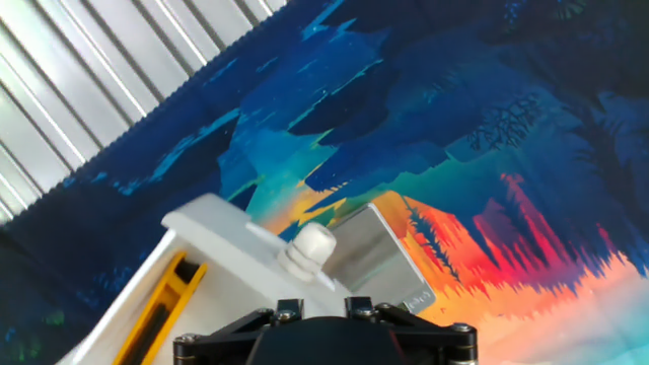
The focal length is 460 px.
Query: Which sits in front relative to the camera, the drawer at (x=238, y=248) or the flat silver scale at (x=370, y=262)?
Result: drawer
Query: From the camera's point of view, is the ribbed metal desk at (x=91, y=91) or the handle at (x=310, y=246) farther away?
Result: ribbed metal desk
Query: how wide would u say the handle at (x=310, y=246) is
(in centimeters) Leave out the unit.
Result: 2.3
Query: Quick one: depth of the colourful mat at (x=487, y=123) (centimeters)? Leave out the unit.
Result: 42.0
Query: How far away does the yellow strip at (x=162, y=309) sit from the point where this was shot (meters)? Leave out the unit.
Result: 0.331
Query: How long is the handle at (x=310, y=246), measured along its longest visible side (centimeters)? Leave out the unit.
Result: 3.6
